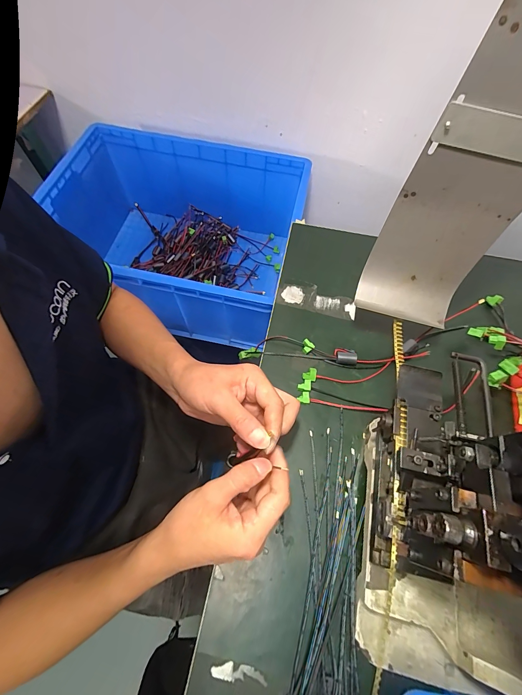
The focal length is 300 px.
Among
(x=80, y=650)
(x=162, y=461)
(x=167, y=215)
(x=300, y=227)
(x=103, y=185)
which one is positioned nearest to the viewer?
(x=162, y=461)

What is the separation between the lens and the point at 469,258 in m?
0.354

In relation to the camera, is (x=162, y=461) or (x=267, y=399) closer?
(x=267, y=399)

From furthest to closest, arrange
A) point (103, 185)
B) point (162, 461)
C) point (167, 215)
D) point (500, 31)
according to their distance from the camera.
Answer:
point (167, 215) → point (103, 185) → point (162, 461) → point (500, 31)

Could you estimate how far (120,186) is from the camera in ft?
2.744

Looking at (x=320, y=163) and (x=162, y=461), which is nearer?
(x=162, y=461)

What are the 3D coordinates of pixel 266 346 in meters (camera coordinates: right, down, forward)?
(0.009, -0.001, 0.460)

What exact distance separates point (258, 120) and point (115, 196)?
0.429 meters

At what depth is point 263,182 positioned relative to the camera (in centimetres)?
75.0

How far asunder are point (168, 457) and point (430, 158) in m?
0.529

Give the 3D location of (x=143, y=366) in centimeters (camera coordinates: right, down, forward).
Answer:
(-15.5, 2.4, 39.8)

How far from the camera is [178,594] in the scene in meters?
0.438

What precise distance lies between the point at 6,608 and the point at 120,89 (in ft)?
3.228

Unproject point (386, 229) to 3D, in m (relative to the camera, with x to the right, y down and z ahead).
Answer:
(0.146, -0.138, 0.353)

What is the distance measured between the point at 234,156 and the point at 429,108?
1.316 feet

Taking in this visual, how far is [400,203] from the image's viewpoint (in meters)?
0.330

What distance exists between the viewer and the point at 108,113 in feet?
2.550

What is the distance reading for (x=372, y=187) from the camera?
74.5 cm

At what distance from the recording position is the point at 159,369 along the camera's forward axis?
0.369 metres

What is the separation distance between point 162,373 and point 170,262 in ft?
1.615

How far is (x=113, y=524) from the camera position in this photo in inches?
16.85

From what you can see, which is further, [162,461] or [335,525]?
[162,461]

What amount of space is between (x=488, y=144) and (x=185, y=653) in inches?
33.73
